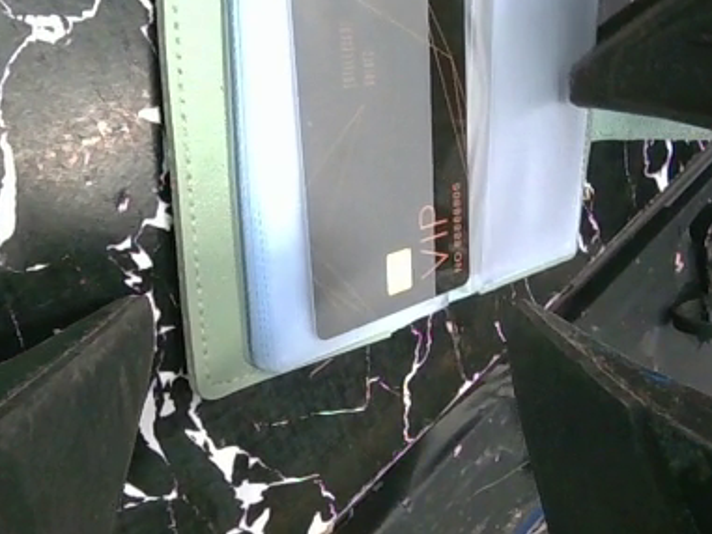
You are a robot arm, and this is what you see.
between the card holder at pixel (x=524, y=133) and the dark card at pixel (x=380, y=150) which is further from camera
the card holder
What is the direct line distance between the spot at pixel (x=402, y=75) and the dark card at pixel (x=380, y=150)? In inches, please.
around 0.7 inches
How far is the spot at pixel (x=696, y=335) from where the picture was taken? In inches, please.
around 14.0 inches
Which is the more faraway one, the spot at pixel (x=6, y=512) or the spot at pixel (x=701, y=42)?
the spot at pixel (x=701, y=42)
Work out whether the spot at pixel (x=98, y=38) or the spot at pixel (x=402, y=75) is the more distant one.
the spot at pixel (x=402, y=75)
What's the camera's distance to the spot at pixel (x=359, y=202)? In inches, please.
around 6.8 inches
